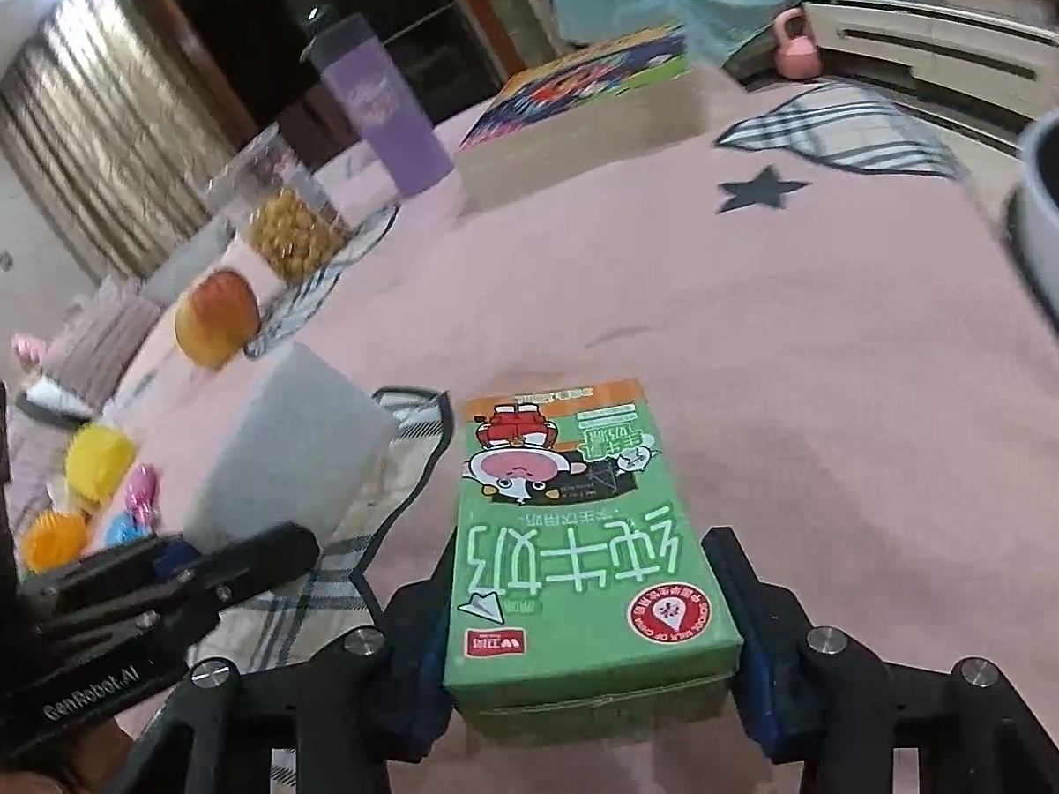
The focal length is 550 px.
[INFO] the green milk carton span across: 4.6 cm
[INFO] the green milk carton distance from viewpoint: 9.5 cm
